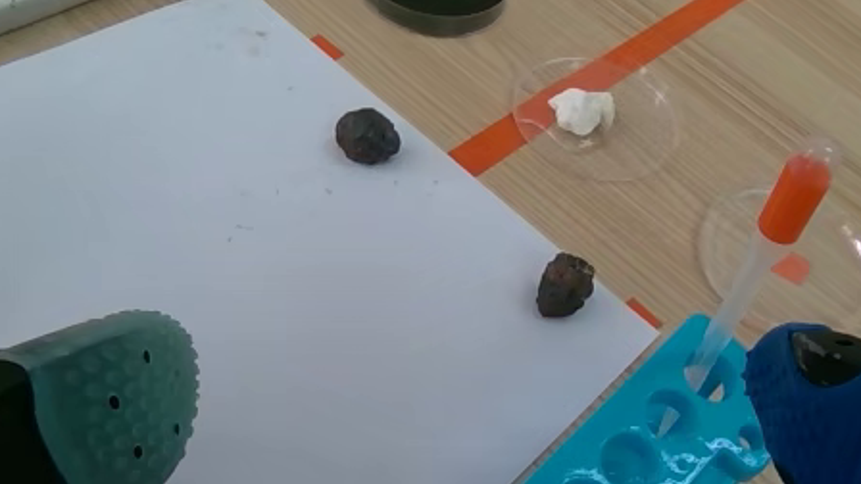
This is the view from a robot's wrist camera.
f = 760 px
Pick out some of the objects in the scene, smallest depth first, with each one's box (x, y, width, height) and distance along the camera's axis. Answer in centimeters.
1. dark rock: [536, 252, 58, 65], 32.2 cm
2. dark rock: [334, 108, 68, 57], 34.5 cm
3. orange tape strip: [771, 252, 40, 32], 37.8 cm
4. white cotton piece: [548, 88, 67, 48], 38.5 cm
5. clear petri dish: [511, 58, 167, 124], 40.5 cm

